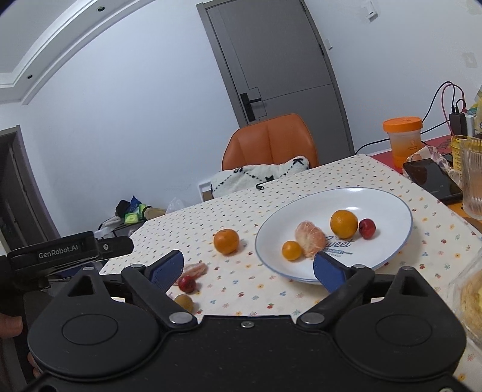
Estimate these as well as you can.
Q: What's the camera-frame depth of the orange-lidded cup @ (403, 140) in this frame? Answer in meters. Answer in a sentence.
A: The orange-lidded cup @ (403, 140) has a depth from the camera of 0.394 m.
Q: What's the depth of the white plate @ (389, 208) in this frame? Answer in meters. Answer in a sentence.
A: The white plate @ (389, 208) has a depth from the camera of 0.262 m.
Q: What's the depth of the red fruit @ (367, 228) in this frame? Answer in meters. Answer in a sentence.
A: The red fruit @ (367, 228) has a depth from the camera of 0.253 m.
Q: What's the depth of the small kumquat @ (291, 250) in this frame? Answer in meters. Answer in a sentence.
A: The small kumquat @ (291, 250) has a depth from the camera of 0.270 m.
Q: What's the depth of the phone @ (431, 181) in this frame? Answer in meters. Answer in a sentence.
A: The phone @ (431, 181) has a depth from the camera of 0.296 m.
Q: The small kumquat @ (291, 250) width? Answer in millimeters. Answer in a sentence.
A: A grasp on the small kumquat @ (291, 250) requires a jaw opening of about 25 mm.
